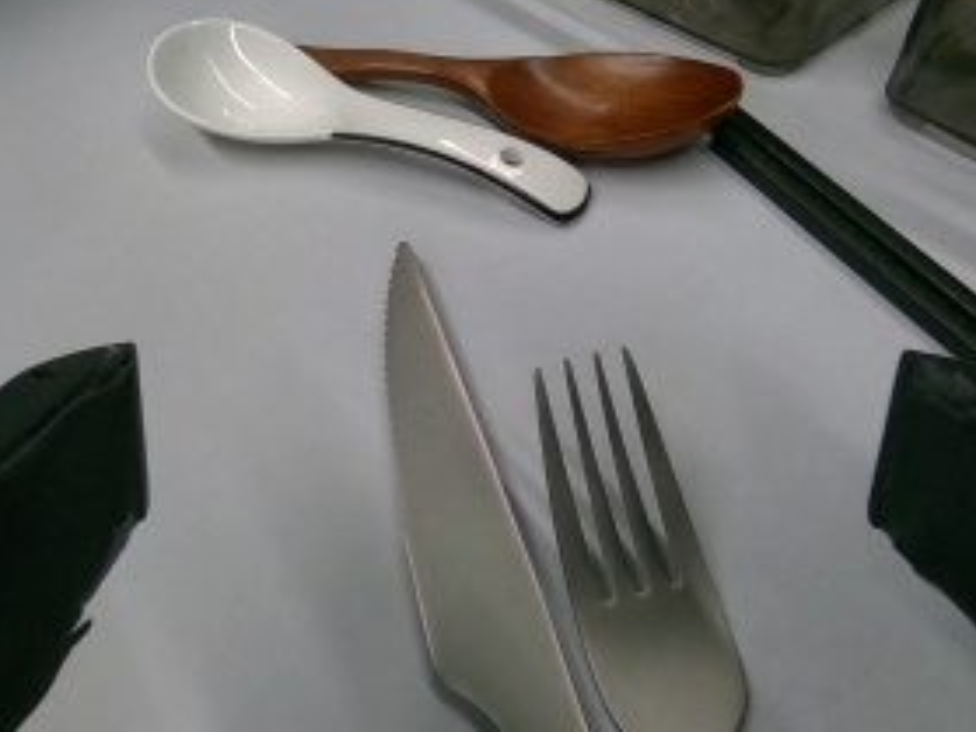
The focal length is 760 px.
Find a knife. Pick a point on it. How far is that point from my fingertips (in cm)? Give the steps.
Where the fingertips would meet: pixel (490, 356), depth ≈ 11.2 cm
Knife: pixel (484, 614), depth ≈ 12.7 cm
Ahead = object depth − fingertip depth = 12.7 − 11.2 = 1.5 cm
Right of the fingertips ≈ 0.0 cm
Down from the fingertips ≈ 4.4 cm
Total distance = √(ahead² + right² + down²) = √(1.5² + 0.0² + 4.4²) = 4.6 cm
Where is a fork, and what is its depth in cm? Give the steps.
Position in the image: (648, 614)
Edge pixels: (566, 572), (695, 529)
Size in the image = √((695 − 566)² + (572 − 529)²) = 136 px
Actual size ≈ 2.4 cm
Distance = focal length × actual size / size in the image = 760 × 2.4 / 136 = 13.4 cm
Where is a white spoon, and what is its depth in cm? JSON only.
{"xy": [236, 78], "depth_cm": 22.5}
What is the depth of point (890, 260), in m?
0.162
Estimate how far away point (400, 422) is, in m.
0.154
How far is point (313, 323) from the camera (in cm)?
17.6
